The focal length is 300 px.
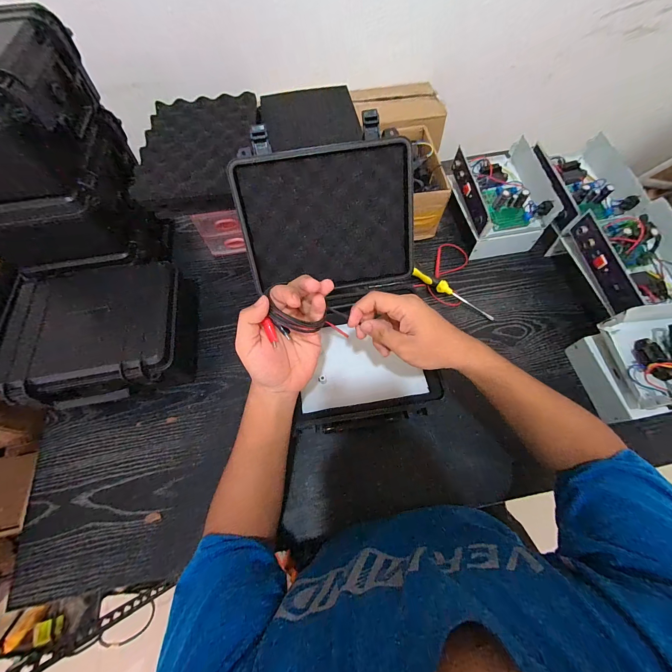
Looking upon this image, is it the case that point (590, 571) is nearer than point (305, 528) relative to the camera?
Yes

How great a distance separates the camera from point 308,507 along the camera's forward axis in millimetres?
480

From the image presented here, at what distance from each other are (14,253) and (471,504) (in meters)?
0.88

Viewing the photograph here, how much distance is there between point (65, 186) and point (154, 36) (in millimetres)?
642

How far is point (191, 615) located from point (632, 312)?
0.77 metres

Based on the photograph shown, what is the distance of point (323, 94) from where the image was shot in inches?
24.97

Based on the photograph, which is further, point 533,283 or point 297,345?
point 533,283

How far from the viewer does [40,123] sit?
1.273 ft

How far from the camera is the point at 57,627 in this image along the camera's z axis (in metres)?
0.64

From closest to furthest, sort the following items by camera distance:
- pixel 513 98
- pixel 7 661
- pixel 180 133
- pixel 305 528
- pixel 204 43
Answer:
pixel 305 528 → pixel 180 133 → pixel 7 661 → pixel 204 43 → pixel 513 98

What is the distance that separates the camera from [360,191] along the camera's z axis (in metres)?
0.48

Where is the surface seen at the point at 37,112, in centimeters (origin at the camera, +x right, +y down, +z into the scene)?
(-38.3, -28.8, 38.5)

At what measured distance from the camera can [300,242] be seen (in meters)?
0.51

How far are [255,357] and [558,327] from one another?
60.1 centimetres

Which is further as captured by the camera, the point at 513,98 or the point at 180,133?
the point at 513,98

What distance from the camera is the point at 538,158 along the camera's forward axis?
0.61m

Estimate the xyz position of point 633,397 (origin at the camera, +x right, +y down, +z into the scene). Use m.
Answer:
(0.459, 0.095, 0.462)

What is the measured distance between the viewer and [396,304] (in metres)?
0.34

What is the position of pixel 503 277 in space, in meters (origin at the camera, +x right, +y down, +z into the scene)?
(0.363, -0.126, 0.650)

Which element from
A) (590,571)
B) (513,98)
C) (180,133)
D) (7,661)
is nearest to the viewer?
(590,571)

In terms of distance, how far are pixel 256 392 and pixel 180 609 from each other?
233 millimetres

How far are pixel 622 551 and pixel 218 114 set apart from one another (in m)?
0.83

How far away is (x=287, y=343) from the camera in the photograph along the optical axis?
13.49 inches
